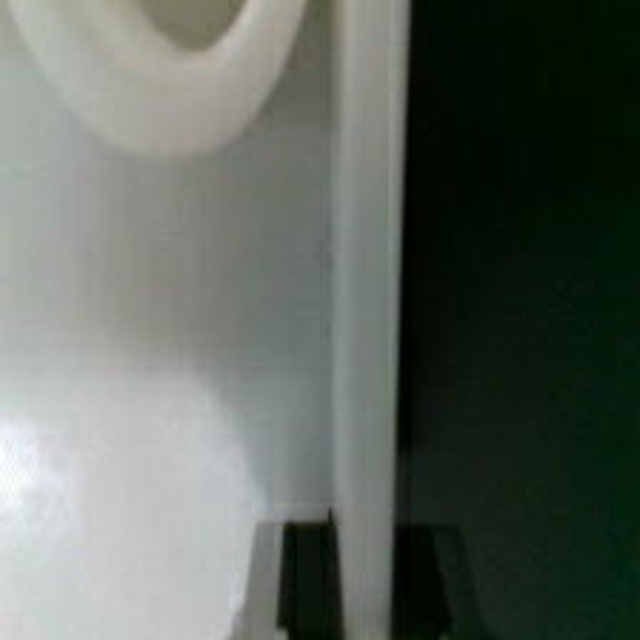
camera range to pixel (587, 607) - 0.131 meters.
